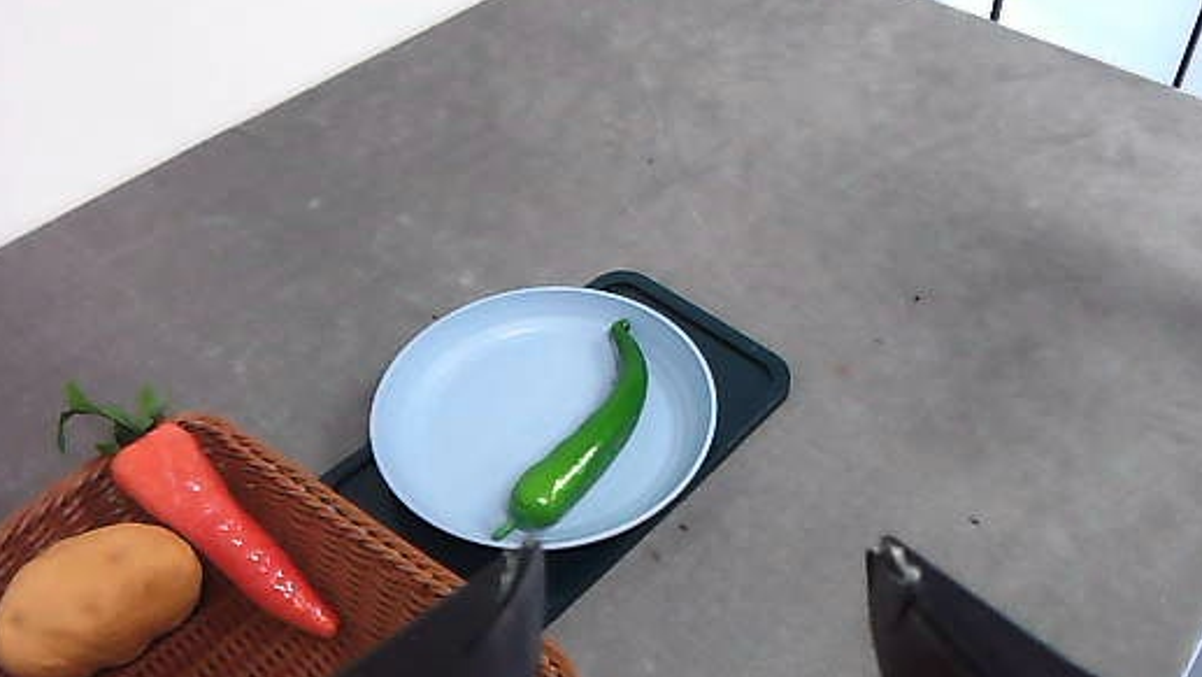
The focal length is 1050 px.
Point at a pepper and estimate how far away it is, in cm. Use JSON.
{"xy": [577, 464], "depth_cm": 60.7}
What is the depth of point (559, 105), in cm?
88.6
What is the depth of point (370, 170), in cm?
81.8
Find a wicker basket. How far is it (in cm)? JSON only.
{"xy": [231, 664], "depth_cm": 51.9}
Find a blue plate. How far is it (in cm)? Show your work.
Position in the image: (498, 378)
Edges: (370, 417), (714, 417)
Apparent size = 714 - 370 = 344 px
Physical size ≈ 20.5 cm
Depth = focal length · physical size / apparent size = 1050 · 20.5 / 344 = 62.6 cm
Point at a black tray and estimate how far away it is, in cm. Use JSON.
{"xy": [752, 378], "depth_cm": 67.3}
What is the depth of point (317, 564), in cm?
53.2
